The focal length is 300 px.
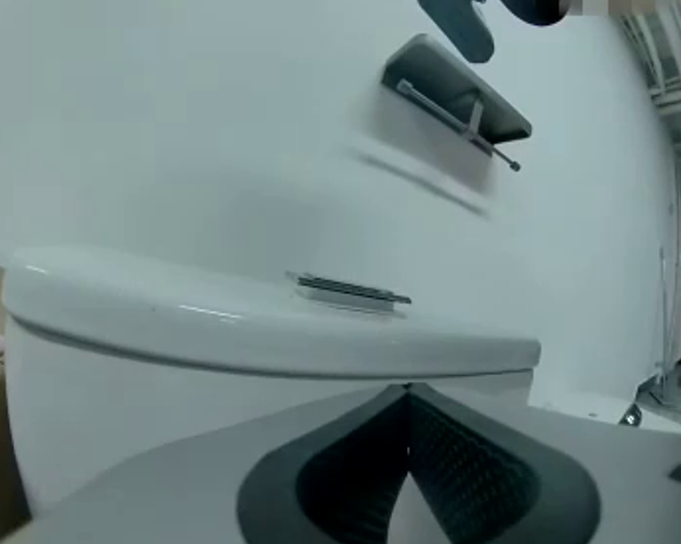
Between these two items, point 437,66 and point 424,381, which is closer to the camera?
point 424,381

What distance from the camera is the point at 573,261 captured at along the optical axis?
686mm

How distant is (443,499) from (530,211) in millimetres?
668

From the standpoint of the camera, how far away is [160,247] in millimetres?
323

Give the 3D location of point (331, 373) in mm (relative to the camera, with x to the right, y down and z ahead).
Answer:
(-5, 48, 141)

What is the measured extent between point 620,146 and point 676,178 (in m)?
2.05

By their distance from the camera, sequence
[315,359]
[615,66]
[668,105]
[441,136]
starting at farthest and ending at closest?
[668,105], [615,66], [441,136], [315,359]

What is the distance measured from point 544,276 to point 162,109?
31.59 inches

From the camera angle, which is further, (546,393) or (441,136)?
(546,393)

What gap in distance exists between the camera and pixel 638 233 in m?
0.99

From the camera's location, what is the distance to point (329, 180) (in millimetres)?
393

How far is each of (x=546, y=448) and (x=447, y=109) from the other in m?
0.54

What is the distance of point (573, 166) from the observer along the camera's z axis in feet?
2.16

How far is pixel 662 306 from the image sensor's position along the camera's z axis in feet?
4.58

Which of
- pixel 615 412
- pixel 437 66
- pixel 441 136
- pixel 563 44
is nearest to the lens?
pixel 437 66

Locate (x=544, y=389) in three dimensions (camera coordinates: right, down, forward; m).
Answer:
(0.537, 0.336, 0.664)

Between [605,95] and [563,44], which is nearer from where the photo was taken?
[563,44]

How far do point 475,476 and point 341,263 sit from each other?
0.35 metres

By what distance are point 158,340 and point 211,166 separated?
0.919ft

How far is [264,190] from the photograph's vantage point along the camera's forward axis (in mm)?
362

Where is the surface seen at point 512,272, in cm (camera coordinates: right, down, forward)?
(36.3, 0.7, 56.2)

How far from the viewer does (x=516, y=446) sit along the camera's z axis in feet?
0.20

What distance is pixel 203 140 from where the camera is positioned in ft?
1.07
